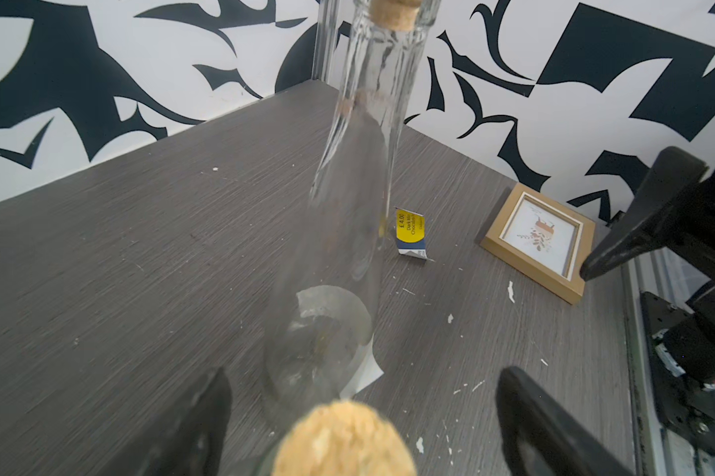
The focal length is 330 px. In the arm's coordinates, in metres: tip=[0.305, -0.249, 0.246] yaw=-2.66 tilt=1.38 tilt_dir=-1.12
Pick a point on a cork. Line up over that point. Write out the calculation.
Cork: pixel (343, 454)
Spot straight below the gripper: below the picture
Offset right in the picture ≈ -0.009 m
Offset up in the picture ≈ -0.027 m, ignoring height (the point only appears above the landing spot because of the viewpoint)
Picture right, in the arm's axes = (cos(yaw), sin(yaw)) = (cos(-2.66), sin(-2.66)) = (-0.886, -0.463)
Picture up, in the arm's axes = (-sin(yaw), cos(yaw)) = (0.463, -0.886)
Move = offset right · picture right + offset up · picture up = -0.009 · (-0.886, -0.463) + (-0.027) · (0.463, -0.886) = (-0.005, 0.028) m
Target = tip + move = (0.305, -0.249) + (-0.005, 0.028) = (0.300, -0.221) m
Length of the move = √((-0.005)² + 0.028²) = 0.028 m
Lined up before moving (within 0.02 m)? 0.028 ≥ 0.02, so no
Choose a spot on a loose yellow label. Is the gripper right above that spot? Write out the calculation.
Loose yellow label: pixel (410, 232)
Spot straight below the gripper: below the picture
Offset right in the picture ≈ 0.116 m
Offset up in the picture ≈ 0.307 m
Picture right, in the arm's axes = (cos(yaw), sin(yaw)) = (cos(-2.66), sin(-2.66)) = (-0.886, -0.463)
Picture up, in the arm's axes = (-sin(yaw), cos(yaw)) = (0.463, -0.886)
Move = offset right · picture right + offset up · picture up = 0.116 · (-0.886, -0.463) + 0.307 · (0.463, -0.886) = (0.039, -0.326) m
Target = tip + move = (0.305, -0.249) + (0.039, -0.326) = (0.344, -0.575) m
Length of the move = √(0.039² + (-0.326)²) = 0.328 m
Lined up (within 0.02 m)? 0.328 ≥ 0.02, so no
